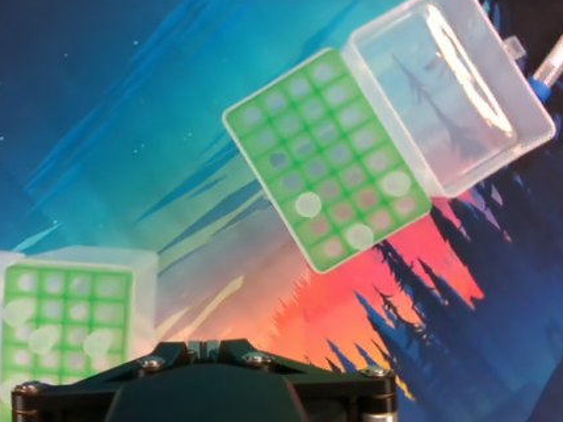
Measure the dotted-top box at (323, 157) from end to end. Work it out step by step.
Real size ≈ 12.2 cm
Edges: (276, 80), (376, 243)
Size in pixels = √((376 − 276)² + (243 − 80)²) = 191 px
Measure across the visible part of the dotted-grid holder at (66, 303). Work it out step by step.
Real size ≈ 8.4 cm
Edges: (2, 340), (125, 349)
Size in pixels = √((125 − 2)² + (349 − 340)²) = 123 px
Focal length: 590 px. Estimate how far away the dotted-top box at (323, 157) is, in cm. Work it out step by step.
Depth = focal length × real size / size in pixels = 590 × 12.2 / 191 = 37.7 cm
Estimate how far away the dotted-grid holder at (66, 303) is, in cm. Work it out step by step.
Depth = focal length × real size / size in pixels = 590 × 8.4 / 123 = 40.3 cm
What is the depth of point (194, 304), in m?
0.525
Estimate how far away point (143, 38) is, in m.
0.522
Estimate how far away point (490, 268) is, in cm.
50.7
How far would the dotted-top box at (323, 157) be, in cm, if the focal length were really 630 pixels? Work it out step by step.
Depth = focal length × real size / size in pixels = 630 × 12.2 / 191 = 40.2 cm
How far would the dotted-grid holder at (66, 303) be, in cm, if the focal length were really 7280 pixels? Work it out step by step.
Depth = focal length × real size / size in pixels = 7280 × 8.4 / 123 = 497.2 cm
